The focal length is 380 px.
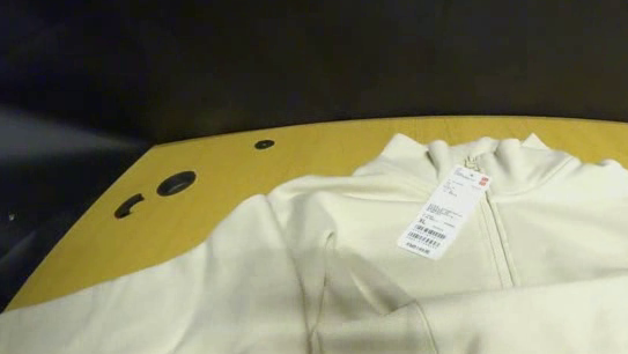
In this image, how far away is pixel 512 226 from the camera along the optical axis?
266 millimetres

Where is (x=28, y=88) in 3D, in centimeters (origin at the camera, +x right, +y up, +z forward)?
(-42.3, 17.5, 42.0)

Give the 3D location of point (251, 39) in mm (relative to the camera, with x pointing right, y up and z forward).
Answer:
(-71, 182, 399)

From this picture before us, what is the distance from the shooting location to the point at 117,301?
0.897 ft

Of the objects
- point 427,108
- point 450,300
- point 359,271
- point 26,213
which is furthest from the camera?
point 26,213

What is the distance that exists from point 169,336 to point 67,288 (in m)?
0.18

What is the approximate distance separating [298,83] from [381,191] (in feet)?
0.67

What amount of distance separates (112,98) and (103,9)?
15.3cm

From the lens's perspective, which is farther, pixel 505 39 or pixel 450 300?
pixel 505 39

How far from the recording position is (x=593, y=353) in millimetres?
137

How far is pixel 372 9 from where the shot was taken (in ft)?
1.16

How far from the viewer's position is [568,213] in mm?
260

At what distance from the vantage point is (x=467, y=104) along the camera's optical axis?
433 mm

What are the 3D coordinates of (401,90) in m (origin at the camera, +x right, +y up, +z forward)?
(0.105, 0.122, 0.434)

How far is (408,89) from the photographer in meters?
0.43

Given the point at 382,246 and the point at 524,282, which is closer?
the point at 524,282

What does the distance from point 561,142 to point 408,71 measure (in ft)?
0.67

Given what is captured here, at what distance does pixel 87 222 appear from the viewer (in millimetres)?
438

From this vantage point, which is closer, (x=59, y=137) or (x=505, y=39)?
(x=505, y=39)

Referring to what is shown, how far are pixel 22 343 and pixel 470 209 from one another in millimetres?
446

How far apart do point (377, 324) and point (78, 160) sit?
55.2cm

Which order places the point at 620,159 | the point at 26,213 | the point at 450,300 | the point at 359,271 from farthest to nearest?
1. the point at 26,213
2. the point at 620,159
3. the point at 359,271
4. the point at 450,300

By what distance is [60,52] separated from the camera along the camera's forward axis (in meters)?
0.39
